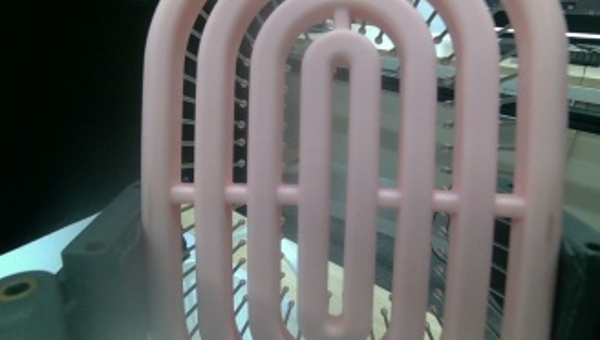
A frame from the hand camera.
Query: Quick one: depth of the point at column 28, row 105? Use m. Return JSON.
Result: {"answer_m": 1.198}
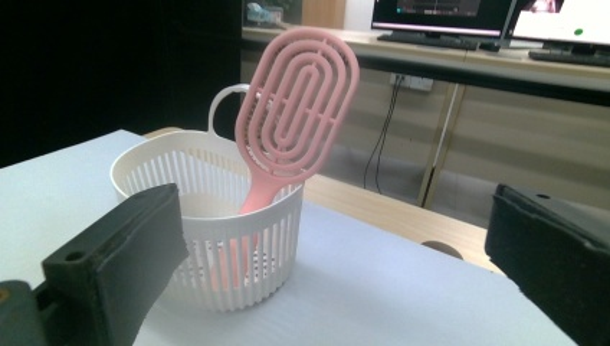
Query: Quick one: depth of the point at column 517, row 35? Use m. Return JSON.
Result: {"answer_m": 1.310}
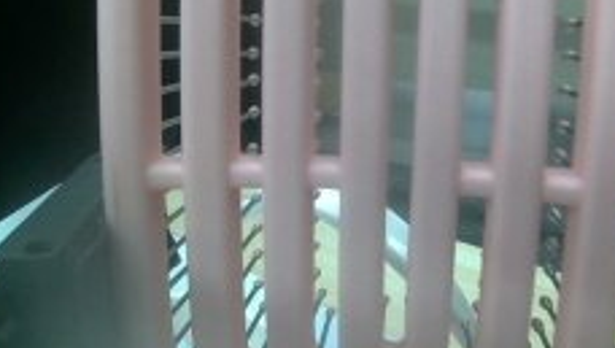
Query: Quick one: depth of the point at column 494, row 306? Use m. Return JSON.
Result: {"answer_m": 0.069}
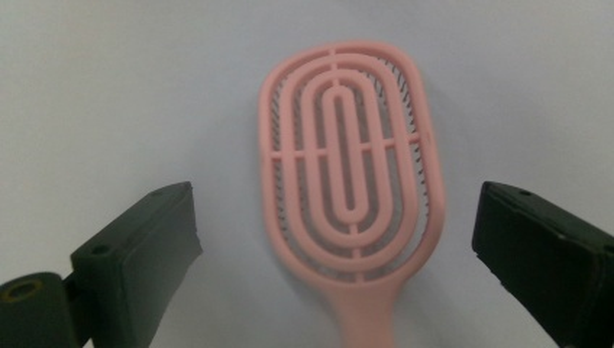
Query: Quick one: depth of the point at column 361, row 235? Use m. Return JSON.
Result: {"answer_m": 0.127}
